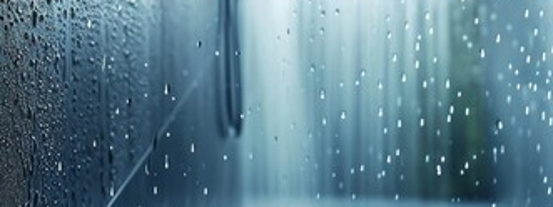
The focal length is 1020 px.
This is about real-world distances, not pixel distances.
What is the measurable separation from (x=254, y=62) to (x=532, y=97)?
2.06 feet

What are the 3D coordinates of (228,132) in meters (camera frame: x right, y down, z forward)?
(-0.11, 0.07, 2.34)

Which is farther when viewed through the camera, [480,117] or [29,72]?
[480,117]

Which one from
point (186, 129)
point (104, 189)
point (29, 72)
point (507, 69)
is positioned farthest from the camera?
point (507, 69)

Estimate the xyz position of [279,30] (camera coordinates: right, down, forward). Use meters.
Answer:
(0.01, -0.17, 2.34)

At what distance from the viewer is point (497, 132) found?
7.59ft

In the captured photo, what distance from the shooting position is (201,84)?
200cm

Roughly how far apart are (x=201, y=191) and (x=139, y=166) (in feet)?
2.10

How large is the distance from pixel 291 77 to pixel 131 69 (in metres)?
1.17

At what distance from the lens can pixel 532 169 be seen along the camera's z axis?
231 cm

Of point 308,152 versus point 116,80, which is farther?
point 308,152

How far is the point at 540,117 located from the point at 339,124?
17.6 inches

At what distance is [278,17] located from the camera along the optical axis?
233 centimetres

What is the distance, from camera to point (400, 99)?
233 centimetres

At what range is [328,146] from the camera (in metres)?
2.37

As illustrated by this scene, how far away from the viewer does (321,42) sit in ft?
7.68

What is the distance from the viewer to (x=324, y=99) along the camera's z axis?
2358 mm

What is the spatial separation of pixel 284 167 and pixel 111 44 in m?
1.35

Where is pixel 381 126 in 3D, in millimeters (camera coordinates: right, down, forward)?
(241, 52, 2343)

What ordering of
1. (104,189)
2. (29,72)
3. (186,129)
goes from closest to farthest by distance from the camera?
(29,72) → (104,189) → (186,129)

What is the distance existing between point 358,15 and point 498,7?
1.02ft

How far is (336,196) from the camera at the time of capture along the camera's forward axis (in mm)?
2379

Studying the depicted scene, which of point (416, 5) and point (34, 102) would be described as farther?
point (416, 5)
